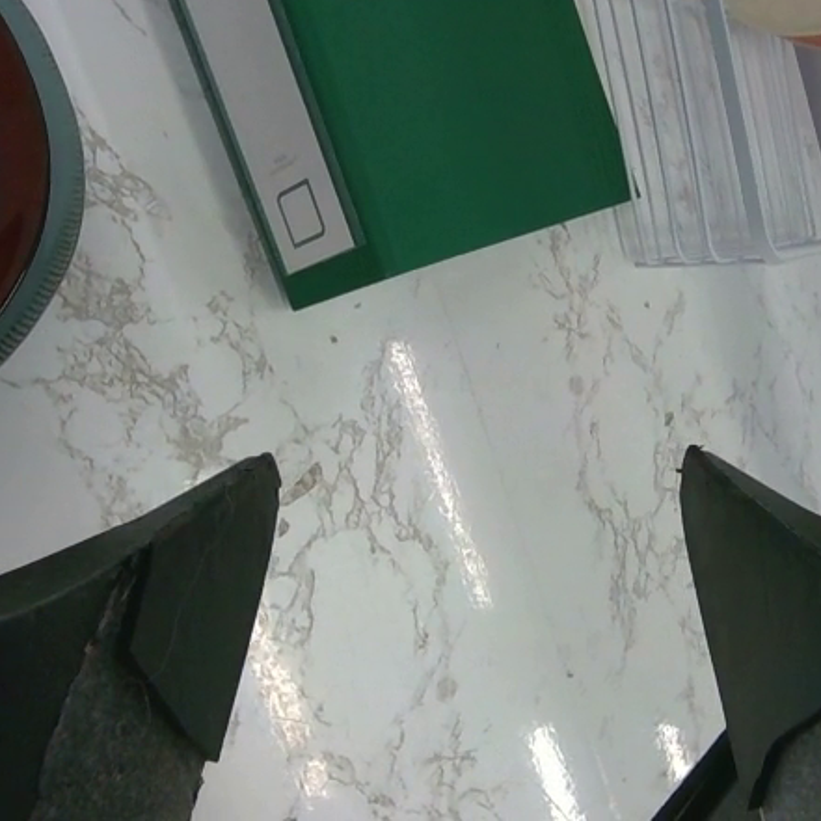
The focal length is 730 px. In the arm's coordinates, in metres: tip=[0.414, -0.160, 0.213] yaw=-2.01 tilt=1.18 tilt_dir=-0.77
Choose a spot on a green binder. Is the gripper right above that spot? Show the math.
Green binder: at (438, 49)
Going straight down, the gripper lands at: (186, 492)
Error right in the picture ~ 0.082 m
Error up in the picture ~ 0.206 m
Picture right, in the arm's axes = (cos(yaw), sin(yaw)) = (cos(-2.01), sin(-2.01)) = (-0.425, -0.905)
Picture up, in the arm's axes = (-sin(yaw), cos(yaw)) = (0.905, -0.425)
Move = error right * picture right + error up * picture up = 0.082 * (-0.425, -0.905) + 0.206 * (0.905, -0.425) = (0.152, -0.162) m
Goal = tip + move = (0.414, -0.160) + (0.152, -0.162) = (0.566, -0.322) m
Distance to move = sqrt(0.152**2 + (-0.162)**2) = 0.222 m
Lined up (within 0.02 m)? 0.222 >= 0.02, so no
